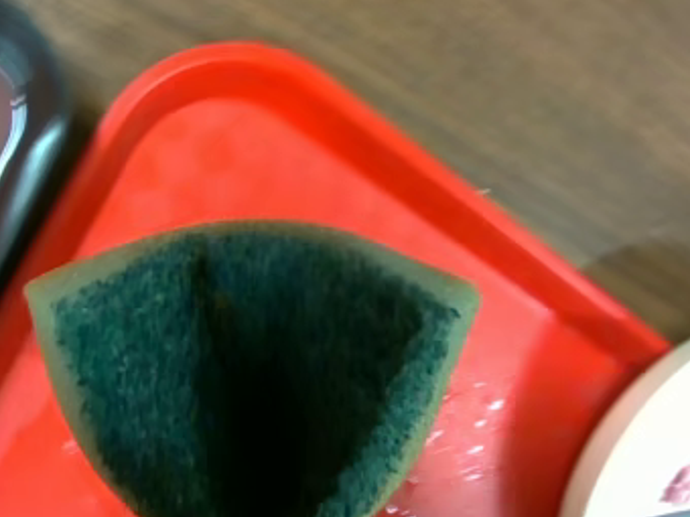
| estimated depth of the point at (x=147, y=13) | 19.5 cm |
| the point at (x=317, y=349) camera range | 7.9 cm |
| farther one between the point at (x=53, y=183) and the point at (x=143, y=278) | the point at (x=53, y=183) |
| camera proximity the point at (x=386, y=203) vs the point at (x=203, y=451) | the point at (x=203, y=451) |
